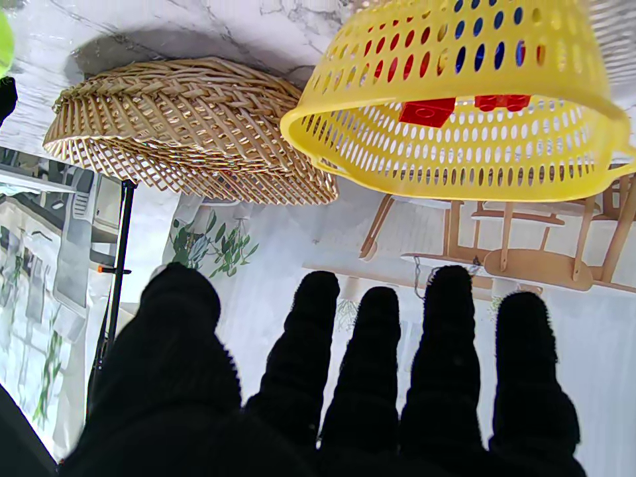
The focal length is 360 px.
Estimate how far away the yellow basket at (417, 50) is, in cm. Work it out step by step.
Physical size ≈ 12.3 cm
Opposite edges: (300, 100), (610, 100)
Apparent size = 610 − 300 = 310 px
Distance from the camera = focal length × physical size / apparent size = 360 × 12.3 / 310 = 14.3 cm
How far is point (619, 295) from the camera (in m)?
0.603
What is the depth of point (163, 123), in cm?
24.1
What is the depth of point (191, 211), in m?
1.098
